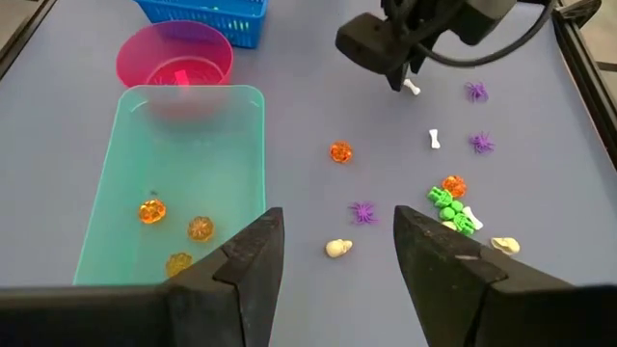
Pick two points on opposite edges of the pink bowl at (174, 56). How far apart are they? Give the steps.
Actual size ≈ 11.9 cm
Edge pixels: (118, 55), (233, 51)
Size in pixels = √((233 - 118)² + (55 - 51)²) = 115 px
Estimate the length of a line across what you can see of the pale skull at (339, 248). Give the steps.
Actual size ≈ 2.3 cm
Edge pixels: (325, 248), (350, 248)
Size in pixels = 350 - 325 = 25 px
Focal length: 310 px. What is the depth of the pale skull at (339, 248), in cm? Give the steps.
Distance from the camera = focal length × actual size / size in pixels = 310 × 2.3 / 25 = 28.5 cm
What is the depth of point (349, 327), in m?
0.265
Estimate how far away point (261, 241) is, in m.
0.077
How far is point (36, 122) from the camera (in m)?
0.333
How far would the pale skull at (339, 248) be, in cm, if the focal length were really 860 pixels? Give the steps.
Distance from the camera = focal length × actual size / size in pixels = 860 × 2.3 / 25 = 79.1 cm
